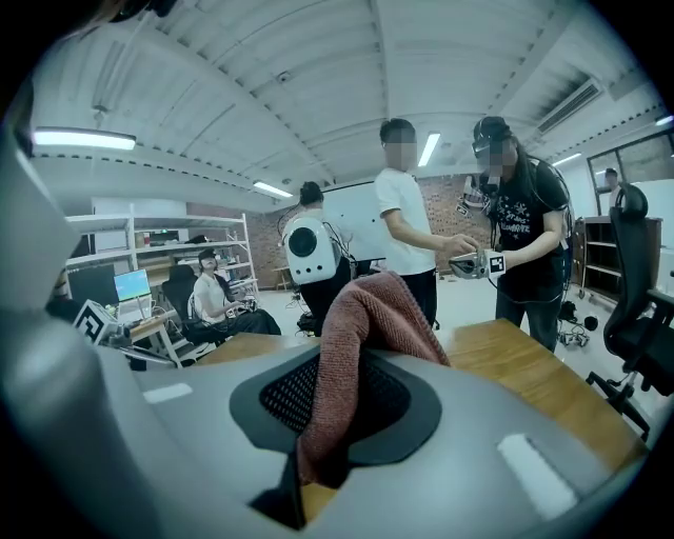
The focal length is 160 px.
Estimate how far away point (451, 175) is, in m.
3.191
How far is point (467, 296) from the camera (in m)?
2.191
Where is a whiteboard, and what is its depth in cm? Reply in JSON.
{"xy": [352, 206], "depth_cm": 176.8}
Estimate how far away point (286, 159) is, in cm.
276.6
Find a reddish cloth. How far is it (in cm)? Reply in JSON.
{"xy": [375, 312], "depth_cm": 9.3}
